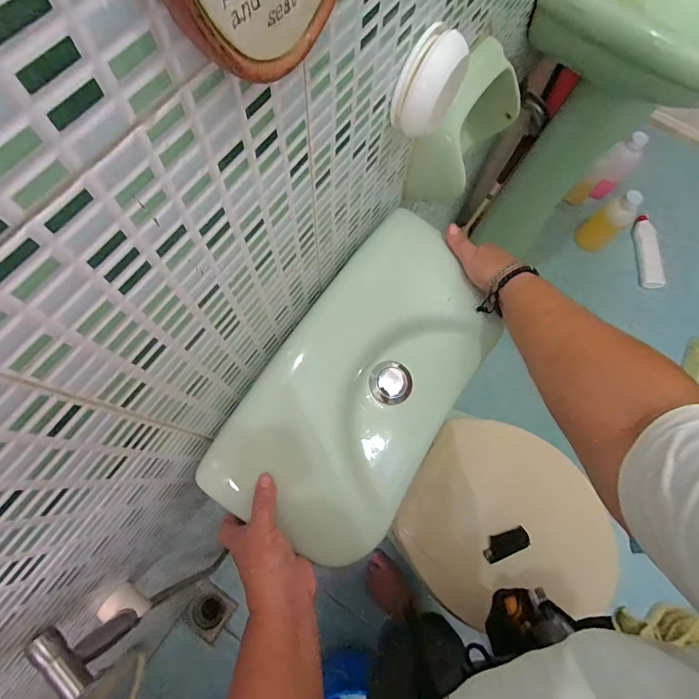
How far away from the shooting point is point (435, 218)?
3.783 feet

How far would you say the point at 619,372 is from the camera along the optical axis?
1.002 ft

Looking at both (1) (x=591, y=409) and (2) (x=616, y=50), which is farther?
(2) (x=616, y=50)

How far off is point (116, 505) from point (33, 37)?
0.309 meters

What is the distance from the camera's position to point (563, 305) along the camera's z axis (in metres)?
0.369

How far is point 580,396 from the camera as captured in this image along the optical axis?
1.071ft

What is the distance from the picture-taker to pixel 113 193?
0.497ft

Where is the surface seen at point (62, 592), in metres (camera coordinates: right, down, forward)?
(-0.232, 0.196, 0.321)

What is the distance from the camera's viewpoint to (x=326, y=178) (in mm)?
302

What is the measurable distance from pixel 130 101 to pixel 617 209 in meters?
1.450

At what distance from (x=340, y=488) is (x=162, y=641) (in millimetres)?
816

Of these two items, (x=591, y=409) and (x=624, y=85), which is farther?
(x=624, y=85)

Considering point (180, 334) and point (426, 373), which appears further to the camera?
point (426, 373)

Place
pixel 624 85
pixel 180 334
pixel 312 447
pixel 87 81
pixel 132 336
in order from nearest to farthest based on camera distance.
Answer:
pixel 87 81 → pixel 132 336 → pixel 180 334 → pixel 312 447 → pixel 624 85

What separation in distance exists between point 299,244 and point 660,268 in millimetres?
1411

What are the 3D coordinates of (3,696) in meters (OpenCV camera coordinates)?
(-0.295, 0.296, 0.339)

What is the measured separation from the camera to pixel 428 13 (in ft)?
0.955

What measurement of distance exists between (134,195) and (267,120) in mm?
84

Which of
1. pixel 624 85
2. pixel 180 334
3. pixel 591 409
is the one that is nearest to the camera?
pixel 180 334

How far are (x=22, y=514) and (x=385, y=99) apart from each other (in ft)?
1.200

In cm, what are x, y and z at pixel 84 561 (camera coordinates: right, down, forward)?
(-21.3, 17.1, 32.1)

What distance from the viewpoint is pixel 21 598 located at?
0.879ft

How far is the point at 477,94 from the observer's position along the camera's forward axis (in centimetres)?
41.8
